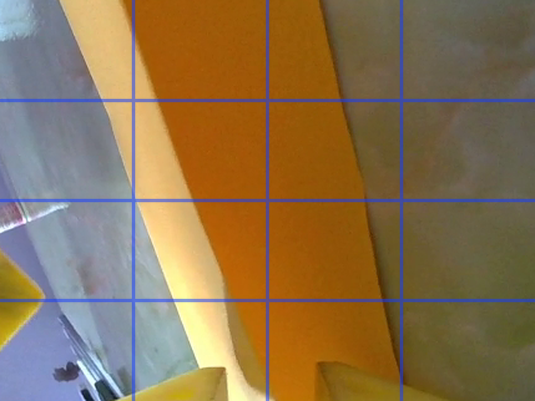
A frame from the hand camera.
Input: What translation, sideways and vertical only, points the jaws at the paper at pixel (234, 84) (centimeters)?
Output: That's 0.6 cm to the left and 5.7 cm up.
